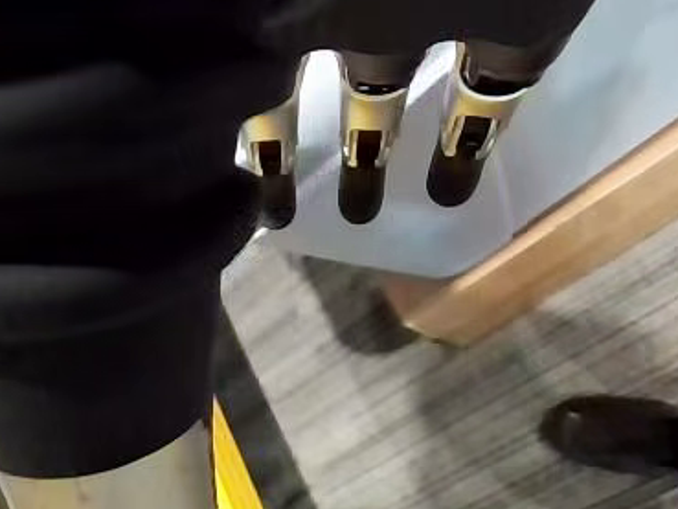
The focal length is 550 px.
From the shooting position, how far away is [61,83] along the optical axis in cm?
4.4

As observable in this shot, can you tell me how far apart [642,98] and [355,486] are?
486mm

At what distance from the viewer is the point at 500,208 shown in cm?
37.7

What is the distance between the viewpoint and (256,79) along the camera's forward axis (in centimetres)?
5.8

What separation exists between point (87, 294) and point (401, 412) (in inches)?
24.48

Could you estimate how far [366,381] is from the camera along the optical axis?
661 mm

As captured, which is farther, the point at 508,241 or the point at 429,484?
the point at 429,484

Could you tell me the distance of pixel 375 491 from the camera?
0.628 m

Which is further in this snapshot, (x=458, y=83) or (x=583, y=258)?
(x=583, y=258)

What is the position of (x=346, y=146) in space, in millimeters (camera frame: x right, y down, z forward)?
(2, -30, 167)

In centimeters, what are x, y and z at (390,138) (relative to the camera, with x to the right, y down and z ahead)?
(1.4, -3.1, 16.2)

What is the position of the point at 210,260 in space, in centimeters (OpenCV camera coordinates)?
(-1.3, 0.1, 5.8)

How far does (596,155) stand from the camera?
386 millimetres

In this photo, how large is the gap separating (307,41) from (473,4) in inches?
0.75

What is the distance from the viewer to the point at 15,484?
0.057m

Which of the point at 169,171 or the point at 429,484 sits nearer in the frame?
the point at 169,171

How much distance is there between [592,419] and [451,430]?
13.9 cm

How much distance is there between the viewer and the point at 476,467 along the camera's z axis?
1.938 ft

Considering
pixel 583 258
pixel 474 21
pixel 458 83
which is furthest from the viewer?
pixel 583 258

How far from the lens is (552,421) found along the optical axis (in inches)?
22.52

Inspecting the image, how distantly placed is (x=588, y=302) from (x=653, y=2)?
373 millimetres

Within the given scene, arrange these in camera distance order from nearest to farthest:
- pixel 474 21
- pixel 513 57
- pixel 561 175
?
pixel 474 21
pixel 513 57
pixel 561 175

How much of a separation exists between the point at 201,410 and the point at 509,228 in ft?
1.240
